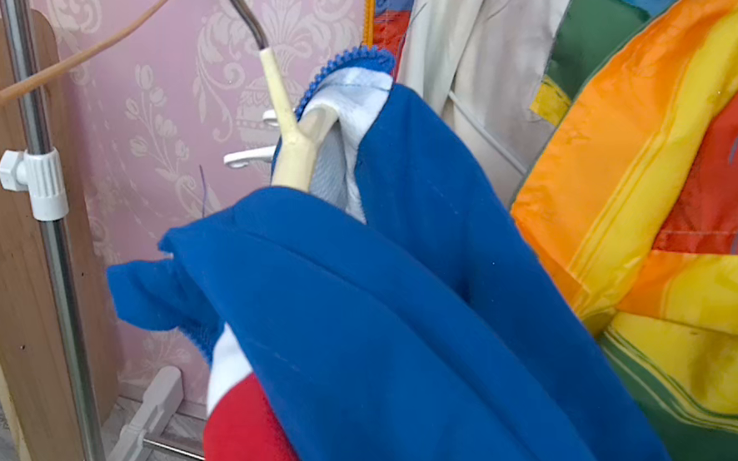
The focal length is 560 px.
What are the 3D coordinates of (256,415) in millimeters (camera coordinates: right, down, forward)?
(-19, 29, 92)

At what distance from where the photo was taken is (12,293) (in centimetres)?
46.2

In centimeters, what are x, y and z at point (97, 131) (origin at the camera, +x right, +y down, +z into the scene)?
(-31.1, -10.8, 59.7)

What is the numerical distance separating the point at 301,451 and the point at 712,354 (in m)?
0.200

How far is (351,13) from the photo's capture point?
0.520 metres

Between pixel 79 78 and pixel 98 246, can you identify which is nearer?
pixel 79 78

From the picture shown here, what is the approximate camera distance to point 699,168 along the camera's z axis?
248 millimetres

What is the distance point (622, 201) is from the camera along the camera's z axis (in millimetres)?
256

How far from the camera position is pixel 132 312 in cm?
13.6

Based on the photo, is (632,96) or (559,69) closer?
(632,96)

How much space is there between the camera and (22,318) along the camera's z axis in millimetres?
480

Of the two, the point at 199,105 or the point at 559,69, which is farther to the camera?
the point at 199,105

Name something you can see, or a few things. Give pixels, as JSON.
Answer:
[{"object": "cream hanger", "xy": [298, 132]}]

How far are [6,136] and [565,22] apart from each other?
1.413 ft

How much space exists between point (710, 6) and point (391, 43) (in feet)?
0.672

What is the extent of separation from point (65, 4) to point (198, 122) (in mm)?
178

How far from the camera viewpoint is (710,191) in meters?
0.244

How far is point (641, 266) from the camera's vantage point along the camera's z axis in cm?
26.6
